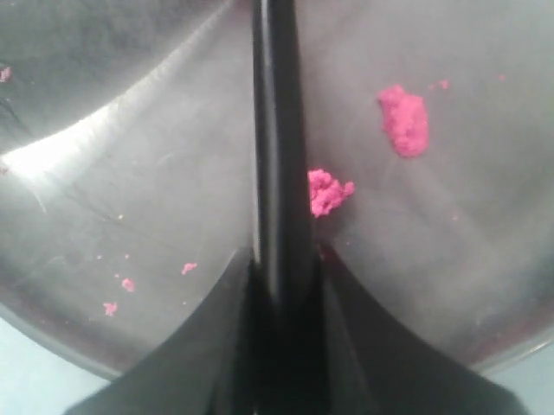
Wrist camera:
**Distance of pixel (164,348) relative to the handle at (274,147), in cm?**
Measured in 3D, the distance from the handle at (274,147) to pixel (164,348) is 5.9 cm.

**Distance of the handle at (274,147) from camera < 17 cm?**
yes

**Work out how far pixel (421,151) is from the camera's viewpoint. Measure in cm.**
Pixel (421,151) is at a depth of 13.3 cm.

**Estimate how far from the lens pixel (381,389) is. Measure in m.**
The camera is separated from pixel (381,389) by 0.061 m.

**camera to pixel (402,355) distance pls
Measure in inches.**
From the lens, pixel (402,355) is about 2.8 in away.

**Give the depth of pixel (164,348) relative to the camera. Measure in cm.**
Seen from the camera, pixel (164,348) lies at a depth of 7.9 cm.

